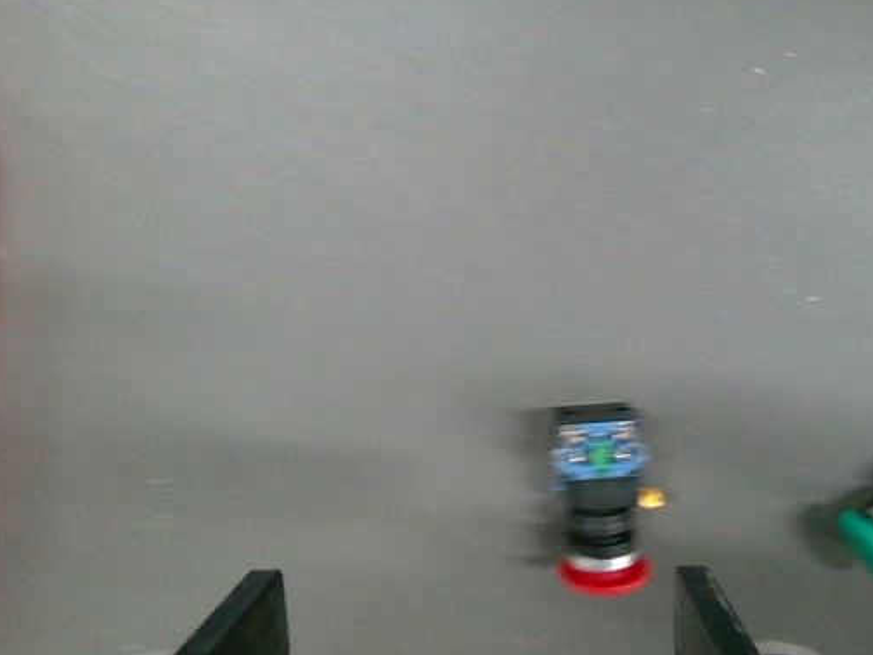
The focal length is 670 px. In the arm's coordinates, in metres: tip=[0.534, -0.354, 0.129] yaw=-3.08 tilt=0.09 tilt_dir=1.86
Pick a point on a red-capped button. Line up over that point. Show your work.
Red-capped button: pixel (600, 501)
Going straight down, the gripper lands at: (495, 444)
Offset right in the picture ≈ 0.043 m
Offset up in the picture ≈ -0.017 m
Picture right, in the arm's axes = (cos(yaw), sin(yaw)) = (cos(-3.08), sin(-3.08)) = (-0.998, -0.062)
Picture up, in the arm's axes = (-sin(yaw), cos(yaw)) = (0.062, -0.998)
Move = offset right * picture right + offset up * picture up = 0.043 * (-0.998, -0.062) + (-0.017) * (0.062, -0.998) = (-0.044, 0.014) m
Goal = tip + move = (0.534, -0.354) + (-0.044, 0.014) = (0.490, -0.340) m
Distance to move = sqrt((-0.044)^2 + 0.014^2) = 0.046 m
Already lined up (within 0.02 m)? 0.046 >= 0.02, so no
